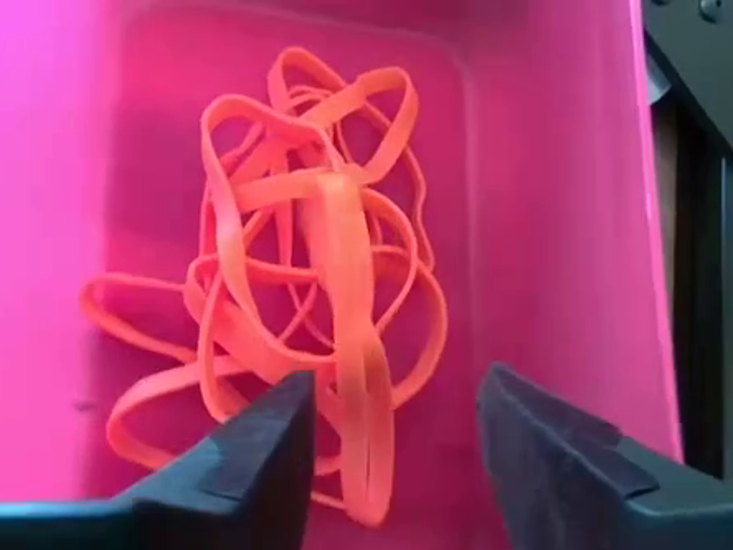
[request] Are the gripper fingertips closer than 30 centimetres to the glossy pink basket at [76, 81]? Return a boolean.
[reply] True
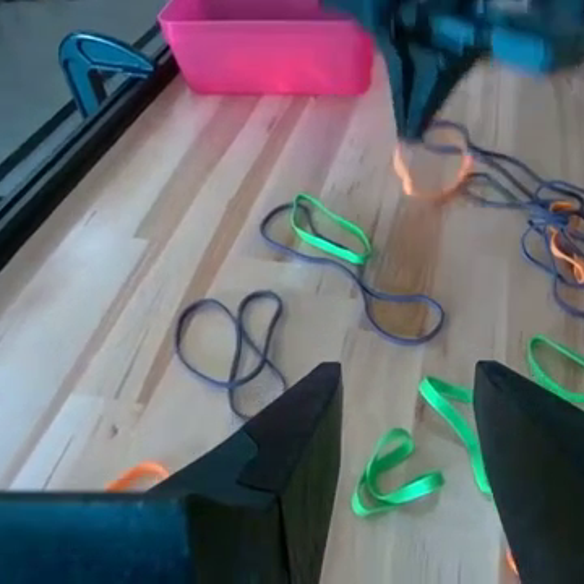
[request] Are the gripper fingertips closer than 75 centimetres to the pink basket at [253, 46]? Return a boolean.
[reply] True
